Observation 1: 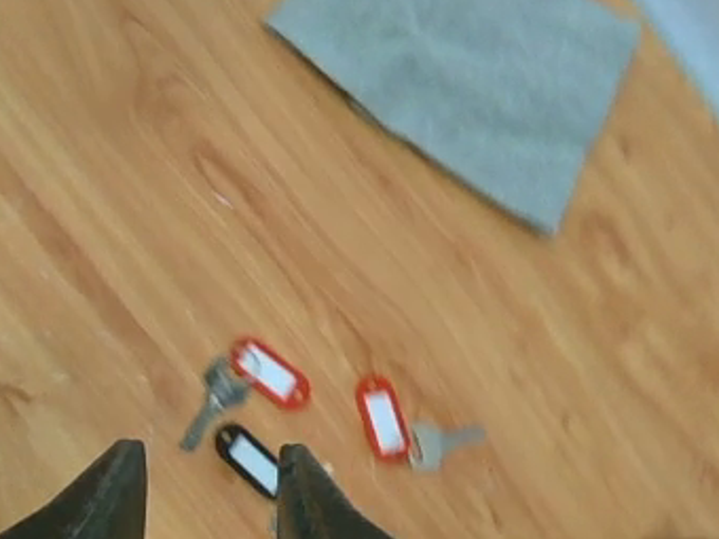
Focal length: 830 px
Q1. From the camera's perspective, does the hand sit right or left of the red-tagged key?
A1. left

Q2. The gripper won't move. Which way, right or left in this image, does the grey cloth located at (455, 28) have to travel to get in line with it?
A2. left

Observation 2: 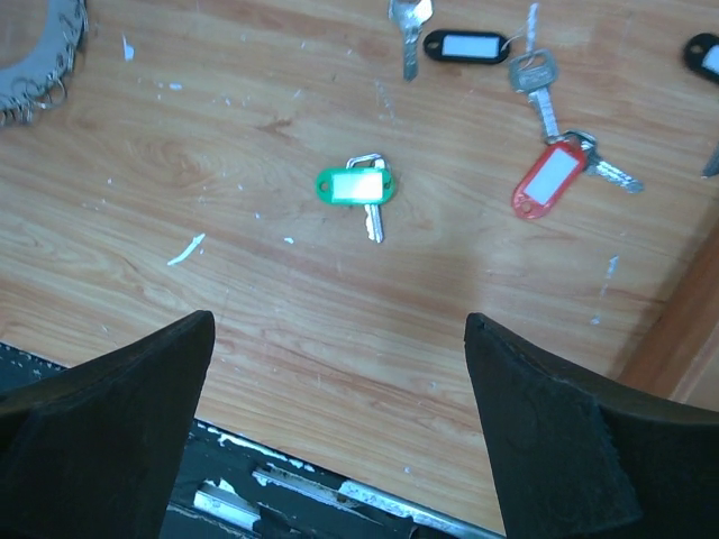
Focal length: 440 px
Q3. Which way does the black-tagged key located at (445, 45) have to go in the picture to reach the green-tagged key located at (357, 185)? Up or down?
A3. down

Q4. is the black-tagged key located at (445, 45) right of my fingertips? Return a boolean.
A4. True

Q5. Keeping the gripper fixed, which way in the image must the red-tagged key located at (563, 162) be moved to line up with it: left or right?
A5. left

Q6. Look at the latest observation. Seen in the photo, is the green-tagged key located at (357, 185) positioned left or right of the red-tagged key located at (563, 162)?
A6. left

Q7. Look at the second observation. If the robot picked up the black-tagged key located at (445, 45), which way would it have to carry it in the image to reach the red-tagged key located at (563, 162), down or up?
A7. down

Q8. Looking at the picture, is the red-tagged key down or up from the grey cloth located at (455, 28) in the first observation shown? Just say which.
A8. down

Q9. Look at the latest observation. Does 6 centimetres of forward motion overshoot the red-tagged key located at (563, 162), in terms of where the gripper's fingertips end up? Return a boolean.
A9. False

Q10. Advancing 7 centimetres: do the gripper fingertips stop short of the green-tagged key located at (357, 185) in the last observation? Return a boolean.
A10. True

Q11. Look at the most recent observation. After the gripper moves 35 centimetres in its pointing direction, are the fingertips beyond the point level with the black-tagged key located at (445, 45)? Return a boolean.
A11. True

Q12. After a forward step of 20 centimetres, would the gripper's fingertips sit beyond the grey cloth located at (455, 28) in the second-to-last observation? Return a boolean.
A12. False

